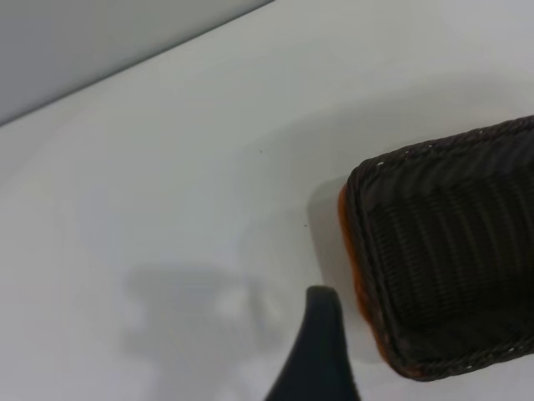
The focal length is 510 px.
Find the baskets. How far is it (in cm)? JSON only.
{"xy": [450, 260], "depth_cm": 53.3}
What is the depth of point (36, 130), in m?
0.58
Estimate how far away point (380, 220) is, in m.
0.53
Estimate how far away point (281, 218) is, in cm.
58.8
